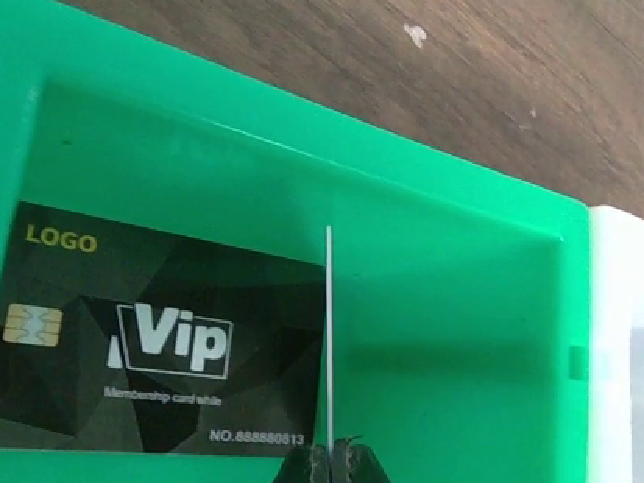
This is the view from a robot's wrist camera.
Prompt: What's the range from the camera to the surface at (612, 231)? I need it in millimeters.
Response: I'd estimate 134 mm.

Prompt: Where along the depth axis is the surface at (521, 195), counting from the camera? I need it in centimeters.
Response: Estimated at 12.2 cm.

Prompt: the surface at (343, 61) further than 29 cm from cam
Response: No

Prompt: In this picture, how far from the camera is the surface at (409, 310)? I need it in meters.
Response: 0.158 m.

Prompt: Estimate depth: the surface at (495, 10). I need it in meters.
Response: The surface at (495, 10) sits about 0.249 m away.

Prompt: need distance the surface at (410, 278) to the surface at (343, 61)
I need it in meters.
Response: Close to 0.086 m.

